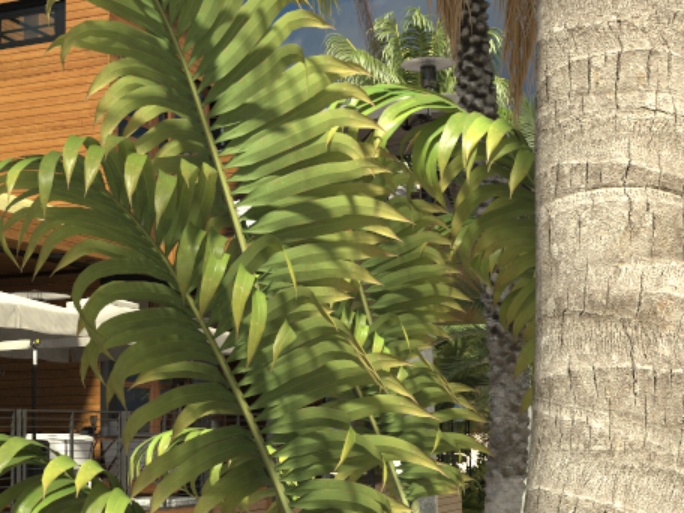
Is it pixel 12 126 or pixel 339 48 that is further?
pixel 339 48

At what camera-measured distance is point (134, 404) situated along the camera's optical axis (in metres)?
18.2

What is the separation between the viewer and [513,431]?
12305mm

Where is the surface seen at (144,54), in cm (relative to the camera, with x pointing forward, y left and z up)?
(380, 57, 58)

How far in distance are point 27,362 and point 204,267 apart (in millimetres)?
15075

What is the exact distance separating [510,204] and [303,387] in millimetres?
1010

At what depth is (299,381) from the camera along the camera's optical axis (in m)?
3.72

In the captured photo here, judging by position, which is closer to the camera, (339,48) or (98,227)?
(98,227)

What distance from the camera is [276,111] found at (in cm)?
378

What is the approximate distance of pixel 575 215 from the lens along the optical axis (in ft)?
8.07

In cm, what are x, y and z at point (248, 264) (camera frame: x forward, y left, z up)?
(356, 25, -2)

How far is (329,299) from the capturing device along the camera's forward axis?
396 centimetres

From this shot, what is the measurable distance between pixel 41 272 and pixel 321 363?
14682 millimetres

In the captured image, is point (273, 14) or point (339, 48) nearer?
point (273, 14)

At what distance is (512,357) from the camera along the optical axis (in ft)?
40.9

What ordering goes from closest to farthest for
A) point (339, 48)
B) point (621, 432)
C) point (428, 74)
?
point (621, 432), point (428, 74), point (339, 48)

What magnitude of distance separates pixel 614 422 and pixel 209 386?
1.69m

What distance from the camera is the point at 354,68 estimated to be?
3.71 m

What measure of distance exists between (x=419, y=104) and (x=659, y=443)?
1705 millimetres

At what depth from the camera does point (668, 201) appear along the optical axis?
94.6 inches

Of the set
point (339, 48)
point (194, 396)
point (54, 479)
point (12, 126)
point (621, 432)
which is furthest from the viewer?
point (339, 48)

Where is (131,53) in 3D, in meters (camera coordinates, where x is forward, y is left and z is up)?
(3.82, 0.61, 0.59)

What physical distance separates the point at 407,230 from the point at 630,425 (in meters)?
3.86
